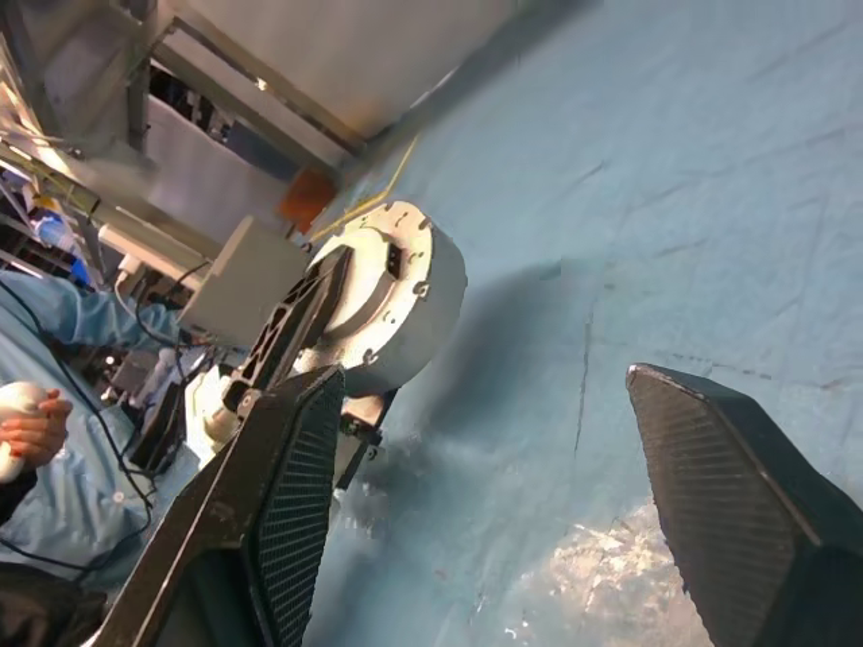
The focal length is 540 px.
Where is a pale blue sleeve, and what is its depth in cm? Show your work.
Location: (73, 316)
Opposite edges: (78, 342), (92, 293)
Size in pixels = sqrt((92 - 78)^2 + (342 - 293)^2) = 51 px
Physical size: about 9.4 cm
Distance = focal length * physical size / size in pixels = 540 * 9.4 / 51 = 99.5 cm
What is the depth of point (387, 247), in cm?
22.8
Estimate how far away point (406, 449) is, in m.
0.29
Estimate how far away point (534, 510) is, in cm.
19.8
